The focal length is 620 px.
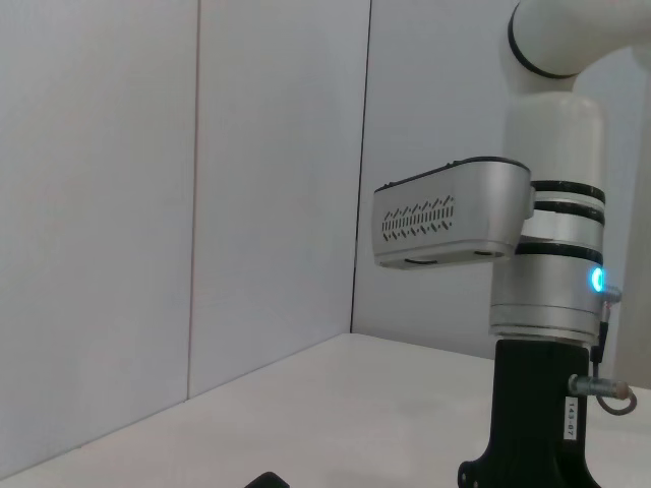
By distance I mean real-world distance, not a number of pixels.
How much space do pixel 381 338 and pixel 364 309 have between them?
5.1 cm

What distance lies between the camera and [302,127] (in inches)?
31.07

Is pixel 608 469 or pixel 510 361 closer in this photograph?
pixel 510 361

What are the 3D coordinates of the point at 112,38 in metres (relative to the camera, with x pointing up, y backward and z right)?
(0.169, -0.506, -0.167)

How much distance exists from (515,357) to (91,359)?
1.162 feet

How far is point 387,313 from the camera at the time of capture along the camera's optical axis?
3.134ft

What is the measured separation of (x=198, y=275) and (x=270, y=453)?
19.5 cm

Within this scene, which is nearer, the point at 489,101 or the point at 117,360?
the point at 117,360

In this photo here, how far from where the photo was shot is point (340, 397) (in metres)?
0.70

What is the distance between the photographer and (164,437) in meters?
0.57

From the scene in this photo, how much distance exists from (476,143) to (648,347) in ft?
1.19

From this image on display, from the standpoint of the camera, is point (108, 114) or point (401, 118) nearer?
point (108, 114)

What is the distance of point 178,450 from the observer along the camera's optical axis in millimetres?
548

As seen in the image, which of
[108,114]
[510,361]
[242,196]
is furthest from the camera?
[242,196]

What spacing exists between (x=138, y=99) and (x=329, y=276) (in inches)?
17.04

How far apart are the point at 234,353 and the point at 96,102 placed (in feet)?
1.09

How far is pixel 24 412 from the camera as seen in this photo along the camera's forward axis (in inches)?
19.05

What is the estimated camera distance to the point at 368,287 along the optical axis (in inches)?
37.92

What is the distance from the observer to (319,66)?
2.651 feet

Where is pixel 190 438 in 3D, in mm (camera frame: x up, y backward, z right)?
(-176, -572, -118)

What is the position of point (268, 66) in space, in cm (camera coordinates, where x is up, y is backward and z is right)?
(20.5, -70.7, -5.8)

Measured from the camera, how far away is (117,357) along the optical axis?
1.832 ft

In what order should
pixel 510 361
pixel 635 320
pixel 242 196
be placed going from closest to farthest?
1. pixel 510 361
2. pixel 242 196
3. pixel 635 320
